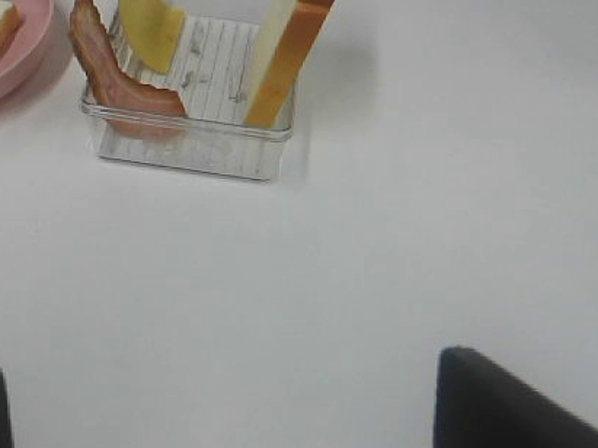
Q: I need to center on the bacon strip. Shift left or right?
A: Left.
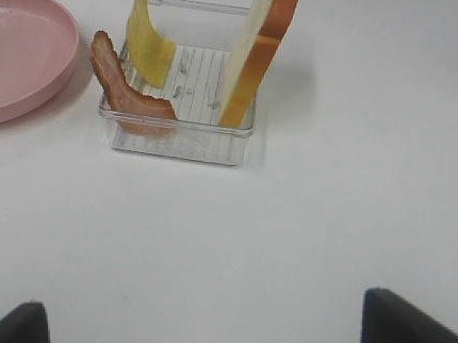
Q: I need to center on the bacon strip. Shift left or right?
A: Left.
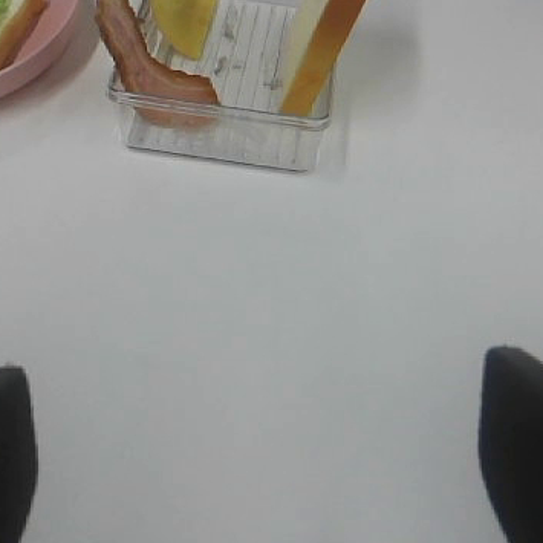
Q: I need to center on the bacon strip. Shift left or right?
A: Left.
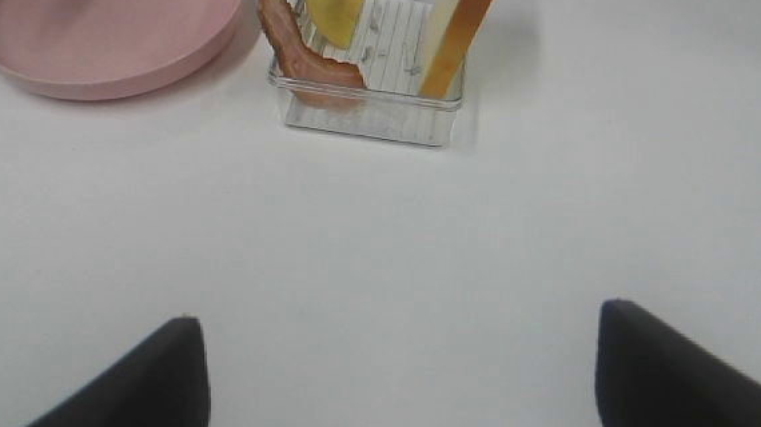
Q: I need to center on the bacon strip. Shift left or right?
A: Left.
